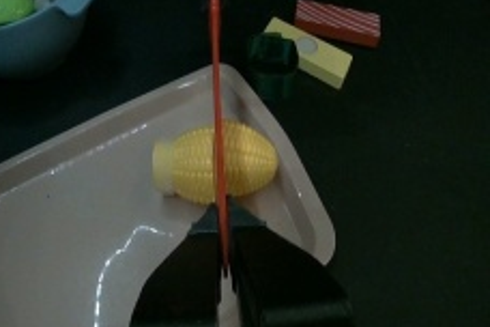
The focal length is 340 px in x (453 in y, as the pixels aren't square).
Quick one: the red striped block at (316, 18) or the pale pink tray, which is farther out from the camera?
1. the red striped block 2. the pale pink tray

1

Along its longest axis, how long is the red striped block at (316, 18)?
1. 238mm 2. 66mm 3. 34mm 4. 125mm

2

